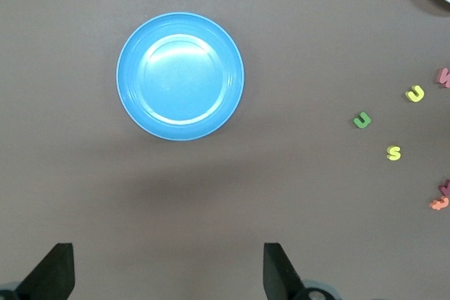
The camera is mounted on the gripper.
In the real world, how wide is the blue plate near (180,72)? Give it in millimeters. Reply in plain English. The real-world width of the blue plate near (180,72) is close to 196 millimeters.
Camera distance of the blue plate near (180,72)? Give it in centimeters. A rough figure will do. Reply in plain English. The range from the camera to the blue plate near (180,72) is 51 centimeters.
